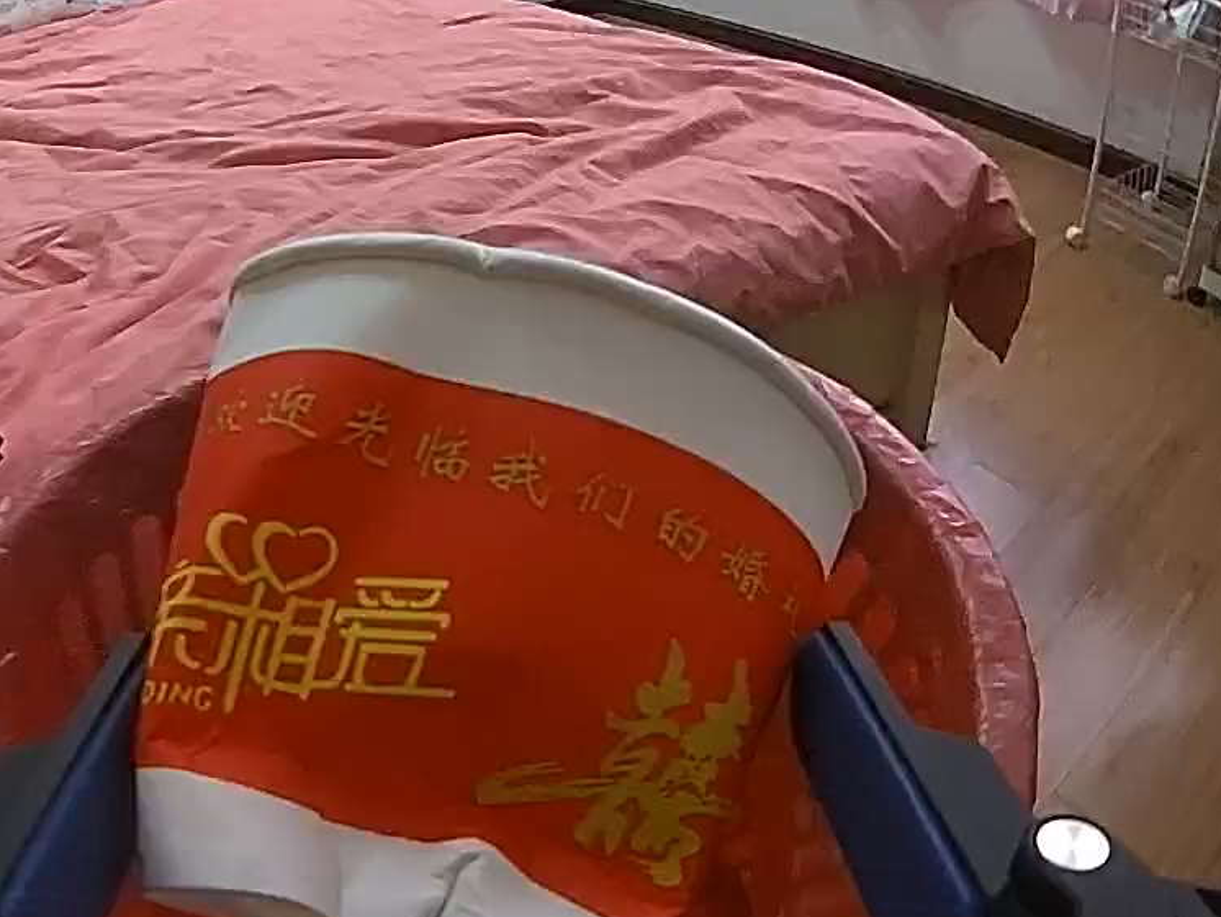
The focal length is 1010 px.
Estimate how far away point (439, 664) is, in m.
0.100
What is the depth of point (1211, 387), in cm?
136.0
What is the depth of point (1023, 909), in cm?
6.5
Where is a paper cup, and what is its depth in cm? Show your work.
Location: (509, 523)
Edges: (175, 541), (773, 705)
Size in the image = √((773 - 175)² + (705 - 541)²) = 620 px
Real size ≈ 6.8 cm
Depth = focal length × real size / size in the image = 1010 × 6.8 / 620 = 11.1 cm
